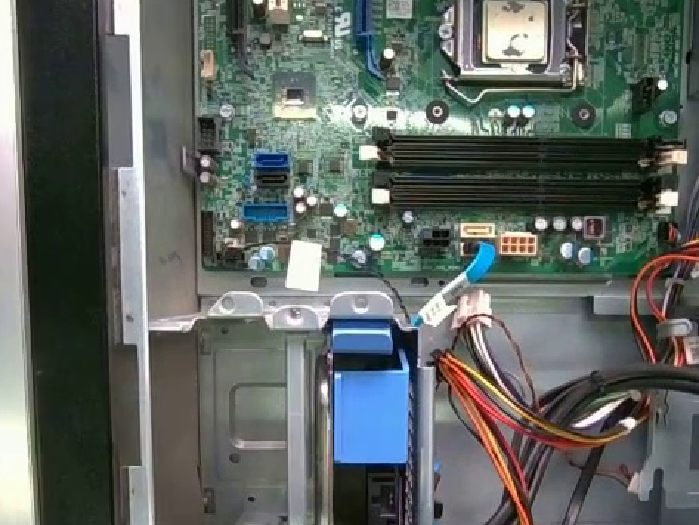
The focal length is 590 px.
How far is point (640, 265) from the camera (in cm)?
30.4
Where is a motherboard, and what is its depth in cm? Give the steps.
Position in the image: (398, 124)
Edges: (197, 127), (677, 127)
Size in the image = 677 - 197 = 480 px
Real size ~ 24.3 cm
Distance from the camera = focal length * real size / size in the image = 590 * 24.3 / 480 = 29.9 cm
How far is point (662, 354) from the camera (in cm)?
29.3
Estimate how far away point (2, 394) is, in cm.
31.9
